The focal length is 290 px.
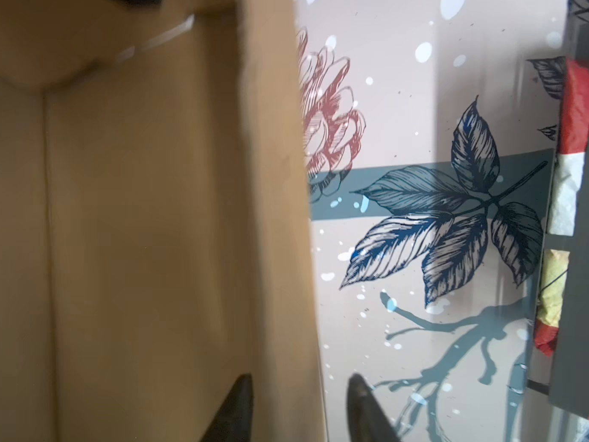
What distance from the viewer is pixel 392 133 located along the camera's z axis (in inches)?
18.40

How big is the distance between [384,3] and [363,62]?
0.08 metres

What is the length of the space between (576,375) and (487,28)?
0.41 m

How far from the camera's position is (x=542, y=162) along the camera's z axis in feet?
1.31

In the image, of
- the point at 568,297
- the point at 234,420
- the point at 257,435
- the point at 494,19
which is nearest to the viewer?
the point at 234,420

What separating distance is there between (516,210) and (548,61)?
0.19 meters

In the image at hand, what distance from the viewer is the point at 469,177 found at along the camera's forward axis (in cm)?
44.1

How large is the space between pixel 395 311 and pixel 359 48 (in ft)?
1.44

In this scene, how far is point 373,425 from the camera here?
0.228 feet

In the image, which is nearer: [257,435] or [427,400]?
[257,435]

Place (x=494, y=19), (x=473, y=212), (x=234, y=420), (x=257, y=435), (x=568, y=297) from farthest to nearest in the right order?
(x=473, y=212) > (x=494, y=19) > (x=568, y=297) > (x=257, y=435) > (x=234, y=420)

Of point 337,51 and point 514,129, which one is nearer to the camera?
point 514,129

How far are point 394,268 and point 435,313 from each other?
107mm

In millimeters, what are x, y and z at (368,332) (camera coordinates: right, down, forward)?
(153, 216, 587)

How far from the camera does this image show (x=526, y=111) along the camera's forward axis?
0.39 metres

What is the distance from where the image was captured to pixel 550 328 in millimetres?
305

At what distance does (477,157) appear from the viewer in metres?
0.43

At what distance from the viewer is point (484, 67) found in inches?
15.62

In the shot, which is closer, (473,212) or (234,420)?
(234,420)

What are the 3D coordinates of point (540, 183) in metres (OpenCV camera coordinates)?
(0.356, -0.050, 0.406)

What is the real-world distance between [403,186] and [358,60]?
0.20 m

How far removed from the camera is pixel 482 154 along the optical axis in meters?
0.43

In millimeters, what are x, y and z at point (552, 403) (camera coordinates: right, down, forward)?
(303, 200, 326)
